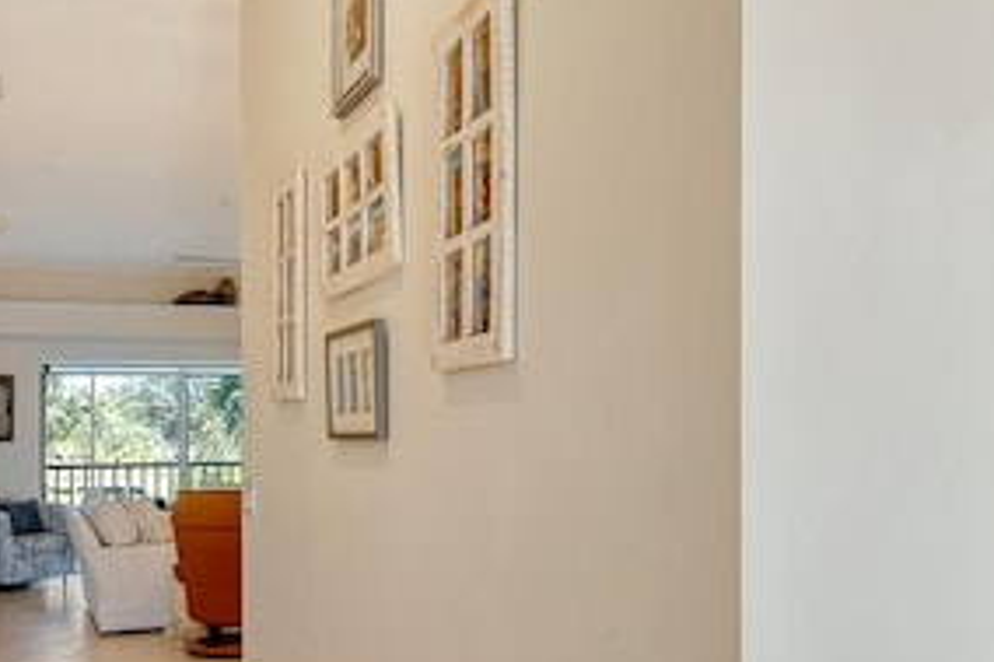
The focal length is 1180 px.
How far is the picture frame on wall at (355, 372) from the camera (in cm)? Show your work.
Endpoints: (358, 322), (358, 441)
True span ≈ 26.0 cm
Apparent span = 441 - 322 = 119 px
Distance from the camera = focal length * true span / apparent span = 1180 * 26.0 / 119 = 257.8 cm
